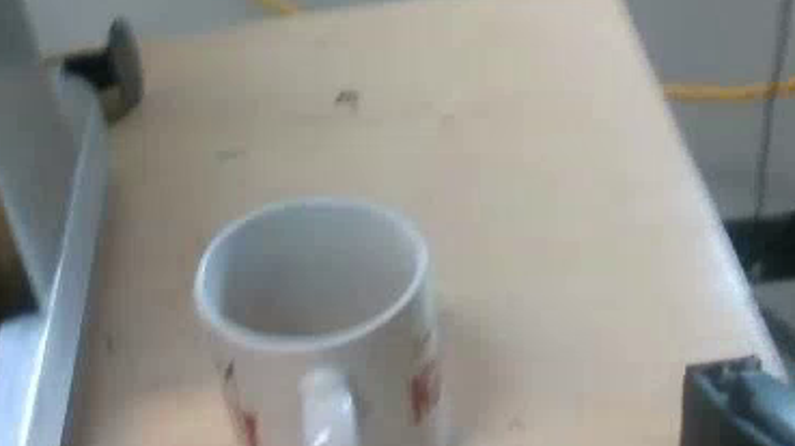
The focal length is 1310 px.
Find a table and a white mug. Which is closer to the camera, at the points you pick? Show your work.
Table: at (496, 126), depth: about 66.7 cm
White mug: at (328, 363), depth: about 42.7 cm
Compare the depths: 42.7 < 66.7
Closer to the camera: white mug
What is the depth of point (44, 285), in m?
0.536
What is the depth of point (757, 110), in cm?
134.2
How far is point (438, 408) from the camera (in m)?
0.478
